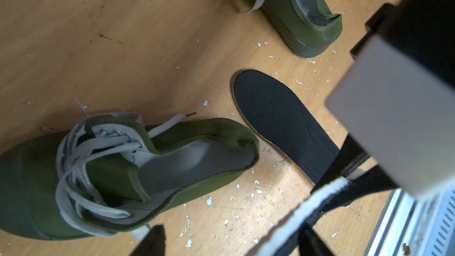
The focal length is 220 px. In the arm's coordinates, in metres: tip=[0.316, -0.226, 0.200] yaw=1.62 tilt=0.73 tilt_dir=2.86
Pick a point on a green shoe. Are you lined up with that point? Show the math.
Green shoe: at (90, 181)
Where the gripper would land if it went straight down: (188, 191)
Gap right in the picture: about -0.085 m
Gap up in the picture: about 0.012 m
Picture right, in the arm's axes = (cos(yaw), sin(yaw)) = (cos(1.62), sin(1.62)) = (-0.049, 0.999)
Picture up, in the arm's axes = (-sin(yaw), cos(yaw)) = (-0.999, -0.049)
Move = gap right * picture right + gap up * picture up = -0.085 * (-0.049, 0.999) + 0.012 * (-0.999, -0.049) = (-0.008, -0.086) m
Goal = tip + move = (0.316, -0.226) + (-0.008, -0.086) = (0.308, -0.312) m
Distance to move = sqrt((-0.008)^2 + (-0.086)^2) = 0.086 m
Lined up (within 0.02 m)? 0.086 >= 0.02, so no
